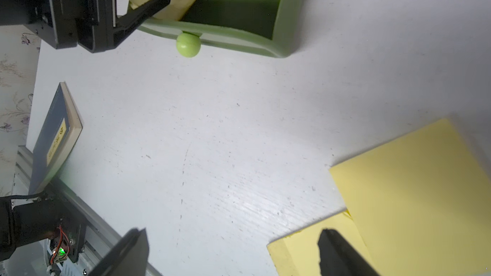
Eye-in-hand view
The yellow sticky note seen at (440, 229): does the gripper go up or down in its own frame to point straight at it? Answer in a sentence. To aim directly at the yellow sticky note seen at (440, 229), the end effector must shift, in its own frame, down.
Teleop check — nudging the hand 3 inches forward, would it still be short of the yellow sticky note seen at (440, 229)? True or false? false
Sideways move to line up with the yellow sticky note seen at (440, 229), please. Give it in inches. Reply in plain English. Roughly 5.0 inches to the right for the yellow sticky note seen at (440, 229).
